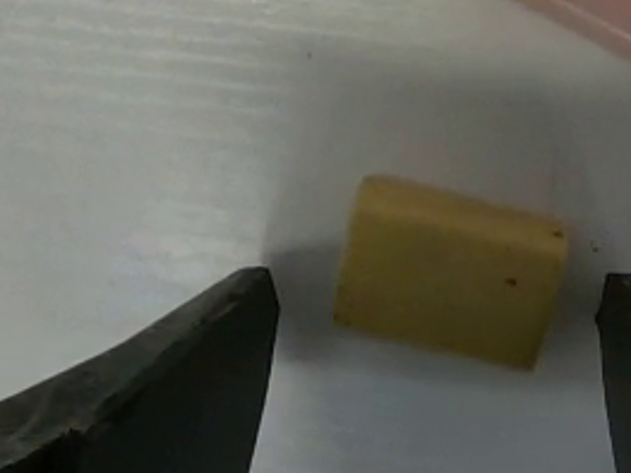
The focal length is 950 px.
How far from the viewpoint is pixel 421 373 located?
0.156 metres

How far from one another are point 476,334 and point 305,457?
0.147 feet

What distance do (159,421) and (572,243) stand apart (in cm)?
7.0

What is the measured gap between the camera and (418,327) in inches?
5.48

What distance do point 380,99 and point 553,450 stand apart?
66 millimetres

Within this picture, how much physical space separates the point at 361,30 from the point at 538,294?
1.82 inches

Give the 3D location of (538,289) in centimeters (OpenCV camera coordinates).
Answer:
(3.2, 0.8, 13.3)

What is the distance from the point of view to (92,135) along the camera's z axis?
15.2 cm

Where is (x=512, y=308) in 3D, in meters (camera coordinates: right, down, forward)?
(0.029, 0.010, 0.135)

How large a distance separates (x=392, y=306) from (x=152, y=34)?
5.4 centimetres

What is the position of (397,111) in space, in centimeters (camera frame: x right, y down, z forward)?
(1.2, -1.9, 14.0)

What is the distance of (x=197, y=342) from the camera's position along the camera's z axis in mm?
117

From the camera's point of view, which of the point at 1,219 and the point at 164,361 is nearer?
the point at 164,361

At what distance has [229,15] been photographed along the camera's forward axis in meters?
0.140

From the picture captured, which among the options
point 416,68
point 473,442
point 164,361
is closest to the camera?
point 164,361

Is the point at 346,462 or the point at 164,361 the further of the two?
the point at 346,462

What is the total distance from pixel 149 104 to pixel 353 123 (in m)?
0.031

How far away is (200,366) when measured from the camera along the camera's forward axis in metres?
0.117

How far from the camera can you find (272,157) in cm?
14.7

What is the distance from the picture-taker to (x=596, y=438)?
15.4 cm

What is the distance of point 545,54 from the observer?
132 millimetres

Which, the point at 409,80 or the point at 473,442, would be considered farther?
the point at 473,442

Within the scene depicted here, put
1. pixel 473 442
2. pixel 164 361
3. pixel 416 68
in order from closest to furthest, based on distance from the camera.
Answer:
pixel 164 361 < pixel 416 68 < pixel 473 442
